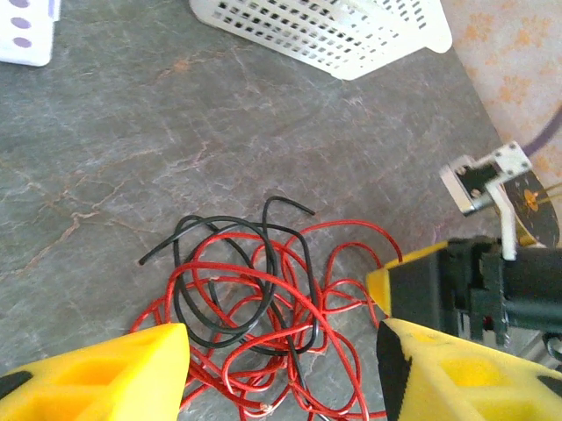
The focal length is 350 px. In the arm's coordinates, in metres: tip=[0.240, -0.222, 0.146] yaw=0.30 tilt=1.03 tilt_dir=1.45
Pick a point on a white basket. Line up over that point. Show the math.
White basket: pixel (348, 39)
Where the gripper would land: (151, 359)
Error right in the picture ≈ 0.119 m
Error up in the picture ≈ 0.273 m
Picture right, in the arm's axes = (cos(yaw), sin(yaw)) = (cos(0.30), sin(0.30)) = (0.955, 0.296)
Picture up, in the arm's axes = (-sin(yaw), cos(yaw)) = (-0.296, 0.955)
Move = error right × picture right + error up × picture up = 0.119 × (0.955, 0.296) + 0.273 × (-0.296, 0.955) = (0.033, 0.296) m
Target = tip + move = (0.240, -0.222) + (0.033, 0.296) = (0.273, 0.074) m
Length of the move = √(0.033² + 0.296²) = 0.298 m
Lined up to begin with (within 0.02 m)? 0.298 ≥ 0.02, so no
